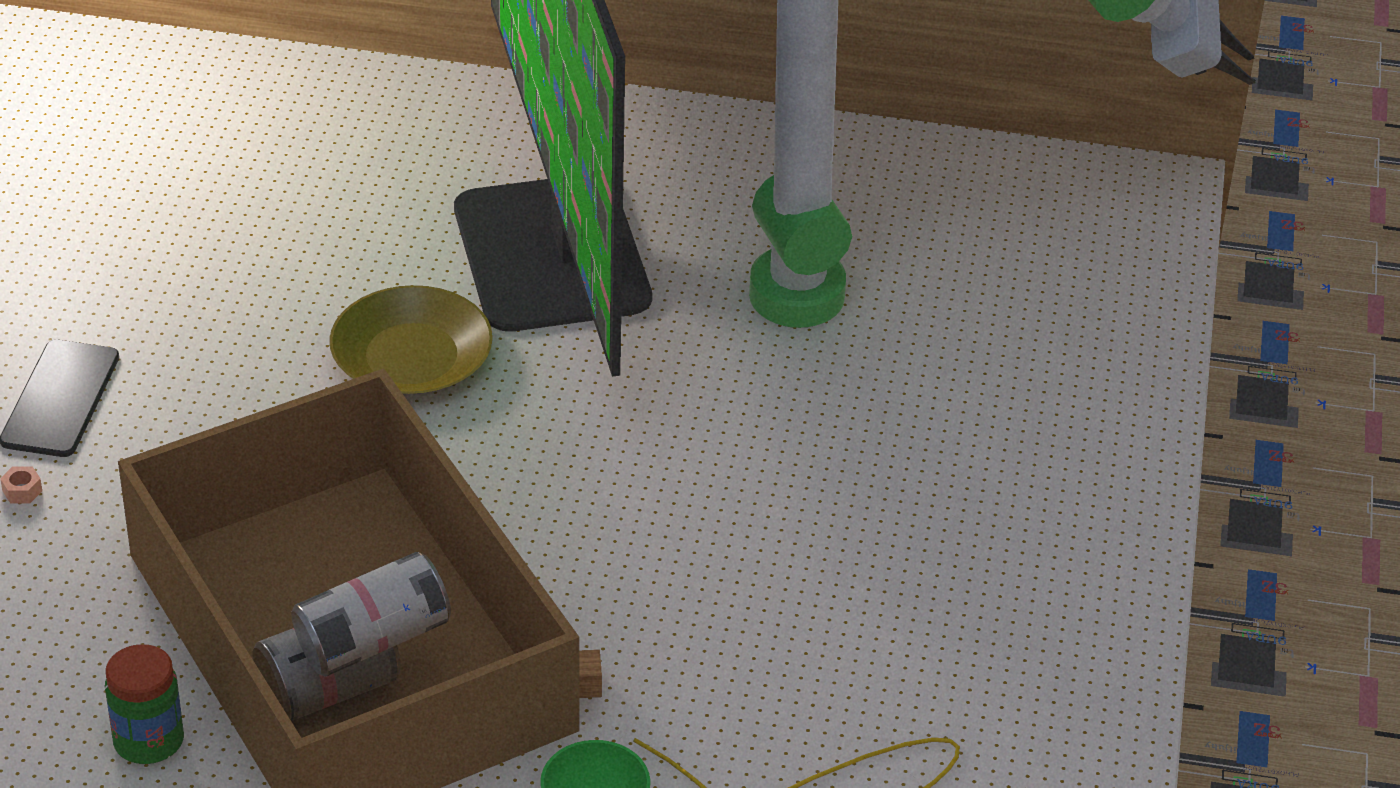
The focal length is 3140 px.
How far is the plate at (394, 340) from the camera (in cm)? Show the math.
Real size ≈ 15.6 cm
Endpoints: (330, 346), (491, 332)
Size in pixels = √((491 − 330)² + (346 − 332)²) = 162 px
Distance = focal length × real size / size in pixels = 3140 × 15.6 / 162 = 302.4 cm
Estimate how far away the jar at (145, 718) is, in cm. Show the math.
Real size ≈ 10.3 cm
Endpoints: (135, 645), (152, 762)
Size in pixels = √((152 − 135)² + (762 − 645)²) = 118 px
Distance = focal length × real size / size in pixels = 3140 × 10.3 / 118 = 274.1 cm
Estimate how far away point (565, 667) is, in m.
2.652
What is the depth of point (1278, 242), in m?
4.628
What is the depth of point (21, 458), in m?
2.945
